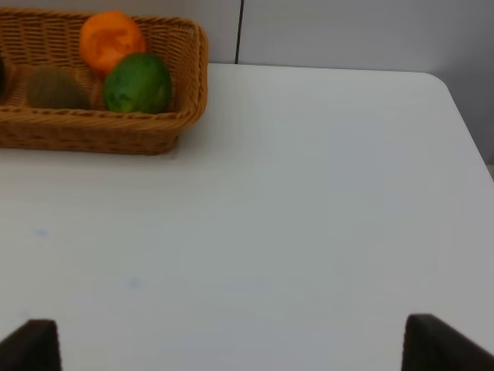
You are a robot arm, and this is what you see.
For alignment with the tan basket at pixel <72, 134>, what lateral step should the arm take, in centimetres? left by 13.2
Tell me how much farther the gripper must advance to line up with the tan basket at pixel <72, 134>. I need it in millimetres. 399
